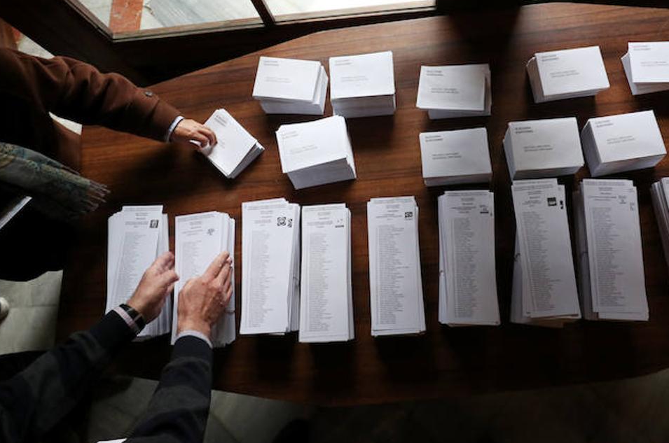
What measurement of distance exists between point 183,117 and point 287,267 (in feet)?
1.97

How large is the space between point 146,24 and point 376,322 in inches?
72.6

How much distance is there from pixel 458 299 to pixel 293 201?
54 centimetres

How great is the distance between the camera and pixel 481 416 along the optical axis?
1.93 metres

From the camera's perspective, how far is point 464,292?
116cm

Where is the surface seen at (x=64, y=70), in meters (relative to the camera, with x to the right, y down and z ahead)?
(-0.78, -0.44, 1.40)

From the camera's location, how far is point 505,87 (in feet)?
4.44

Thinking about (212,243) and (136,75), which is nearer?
(212,243)

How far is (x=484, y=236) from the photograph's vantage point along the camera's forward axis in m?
1.20

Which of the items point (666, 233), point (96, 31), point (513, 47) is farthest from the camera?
point (96, 31)

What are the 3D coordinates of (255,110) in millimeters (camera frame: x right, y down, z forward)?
(-245, -350, 1475)

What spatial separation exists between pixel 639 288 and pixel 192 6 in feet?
7.07

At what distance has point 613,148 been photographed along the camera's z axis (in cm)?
118

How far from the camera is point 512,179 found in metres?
1.27

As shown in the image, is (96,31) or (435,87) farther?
(96,31)

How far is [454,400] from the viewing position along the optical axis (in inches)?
78.1

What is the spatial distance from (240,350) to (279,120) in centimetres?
68

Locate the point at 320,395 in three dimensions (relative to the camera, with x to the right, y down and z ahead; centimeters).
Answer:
(-3, 43, 120)

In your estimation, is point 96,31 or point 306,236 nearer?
point 306,236

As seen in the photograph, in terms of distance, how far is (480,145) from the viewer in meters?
1.25

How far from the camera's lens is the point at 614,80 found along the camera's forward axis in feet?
4.26

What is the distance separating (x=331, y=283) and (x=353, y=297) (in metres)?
0.07

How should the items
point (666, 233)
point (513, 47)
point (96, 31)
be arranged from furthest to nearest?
point (96, 31) > point (513, 47) > point (666, 233)
